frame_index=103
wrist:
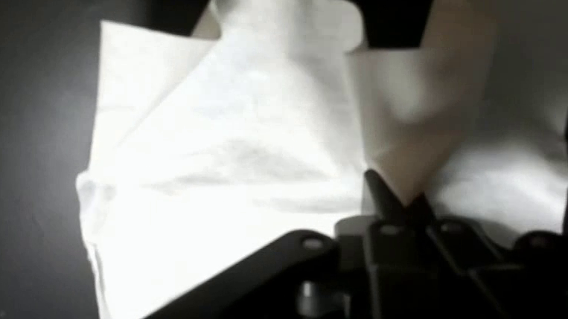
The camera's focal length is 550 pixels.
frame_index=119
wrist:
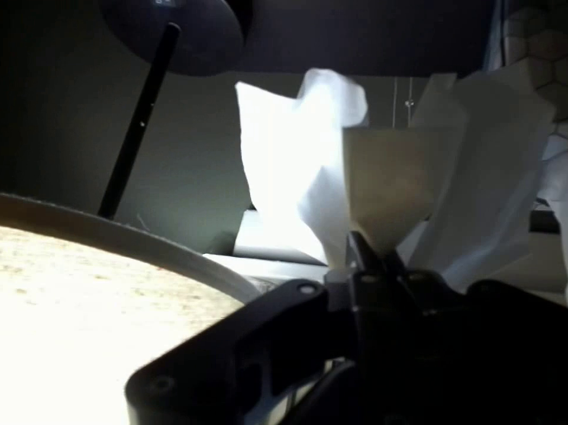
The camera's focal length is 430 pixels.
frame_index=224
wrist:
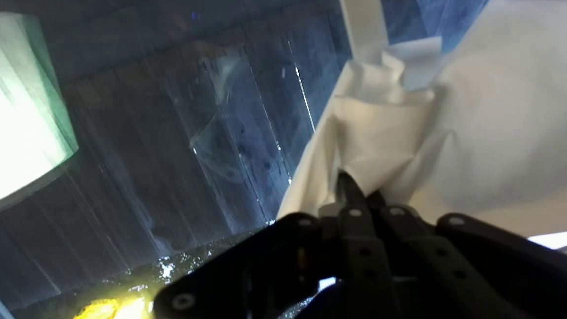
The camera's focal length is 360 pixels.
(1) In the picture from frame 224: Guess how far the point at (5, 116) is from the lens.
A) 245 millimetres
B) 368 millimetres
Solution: B
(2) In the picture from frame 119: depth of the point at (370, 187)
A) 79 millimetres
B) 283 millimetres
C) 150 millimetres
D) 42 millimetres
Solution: C
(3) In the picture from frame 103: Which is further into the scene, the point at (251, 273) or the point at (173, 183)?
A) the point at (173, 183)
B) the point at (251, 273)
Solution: A
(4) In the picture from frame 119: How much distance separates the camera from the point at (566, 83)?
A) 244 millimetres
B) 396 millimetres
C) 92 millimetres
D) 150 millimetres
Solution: A
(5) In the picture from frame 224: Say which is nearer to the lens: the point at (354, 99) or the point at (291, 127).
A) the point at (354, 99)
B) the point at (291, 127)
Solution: A
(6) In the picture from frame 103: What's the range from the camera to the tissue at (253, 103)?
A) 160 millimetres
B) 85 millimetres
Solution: A
